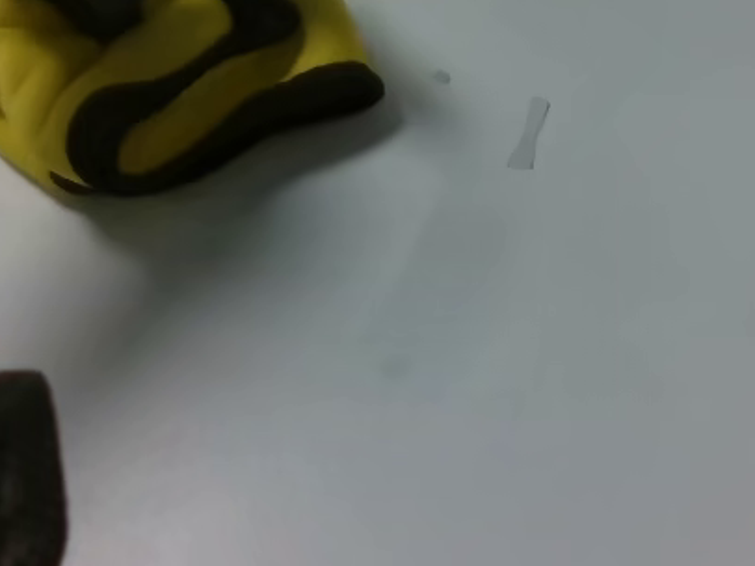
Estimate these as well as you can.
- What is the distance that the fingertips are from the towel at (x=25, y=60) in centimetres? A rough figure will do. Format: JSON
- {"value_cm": 35}
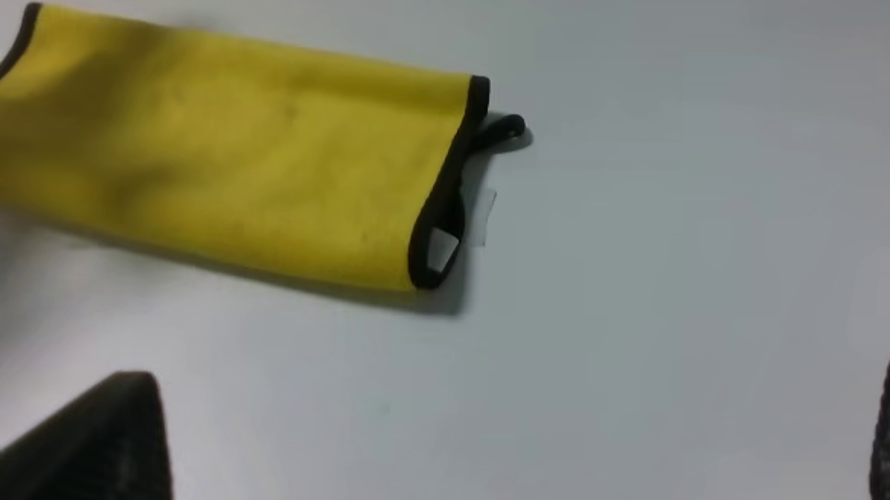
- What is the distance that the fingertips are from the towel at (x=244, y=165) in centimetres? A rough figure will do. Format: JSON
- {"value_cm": 41}
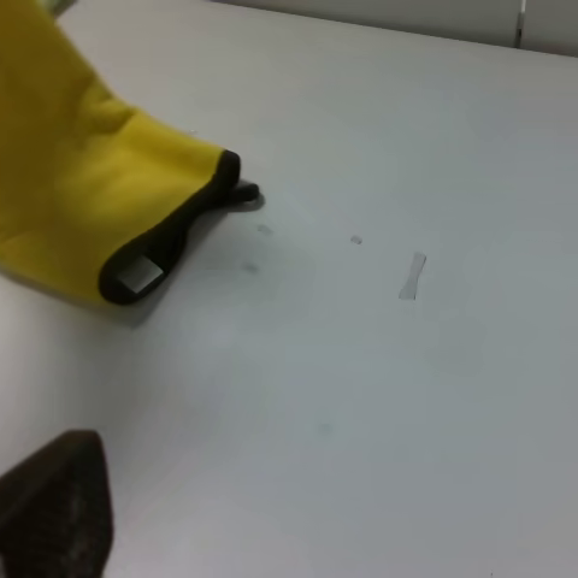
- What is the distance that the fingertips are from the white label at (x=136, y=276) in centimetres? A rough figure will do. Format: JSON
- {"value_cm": 38}
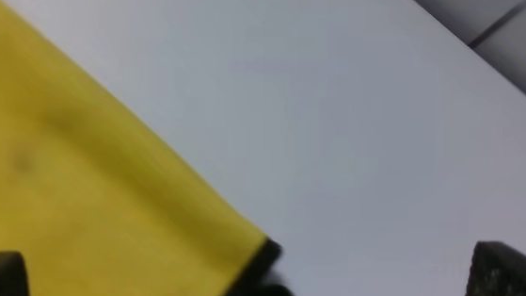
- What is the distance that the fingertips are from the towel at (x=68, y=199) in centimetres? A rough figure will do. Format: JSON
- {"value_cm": 15}
